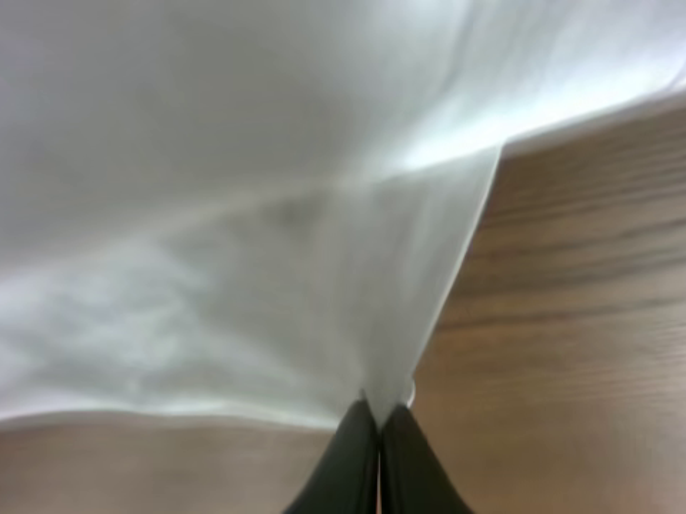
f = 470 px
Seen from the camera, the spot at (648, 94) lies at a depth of 9.6 cm.
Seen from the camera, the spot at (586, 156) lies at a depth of 10.4 cm.
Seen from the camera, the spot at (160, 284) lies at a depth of 15.7 cm.
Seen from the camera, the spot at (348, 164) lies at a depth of 12.7 cm.
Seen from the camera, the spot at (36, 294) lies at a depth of 17.4 cm.
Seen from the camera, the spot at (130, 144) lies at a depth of 14.3 cm.
